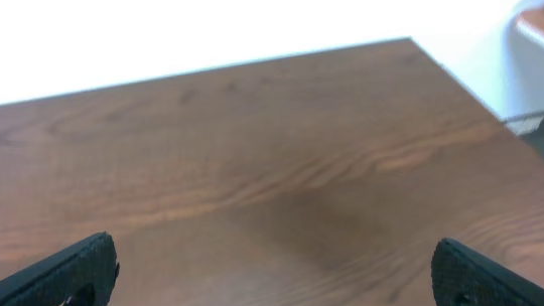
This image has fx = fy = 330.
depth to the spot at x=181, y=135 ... 0.571 m.
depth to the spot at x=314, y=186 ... 0.500 m.
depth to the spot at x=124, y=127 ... 0.583 m.
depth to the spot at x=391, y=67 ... 0.698 m.
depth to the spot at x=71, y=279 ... 0.077 m.
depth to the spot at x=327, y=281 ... 0.408 m.
